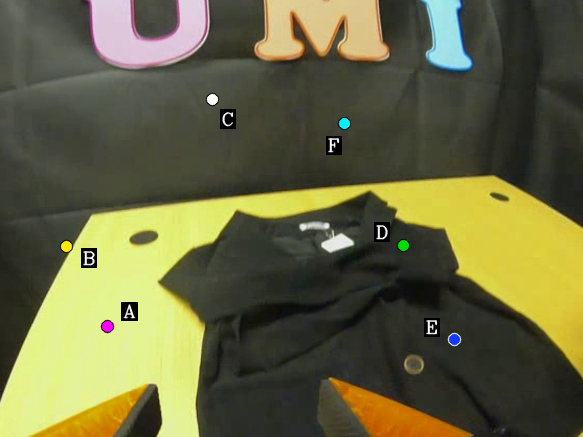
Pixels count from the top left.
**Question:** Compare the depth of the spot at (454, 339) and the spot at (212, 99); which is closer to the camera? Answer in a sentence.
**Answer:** The spot at (454, 339) is closer to the camera.

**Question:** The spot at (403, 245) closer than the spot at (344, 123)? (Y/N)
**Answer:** Y

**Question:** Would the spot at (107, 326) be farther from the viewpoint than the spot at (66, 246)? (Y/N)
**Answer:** N

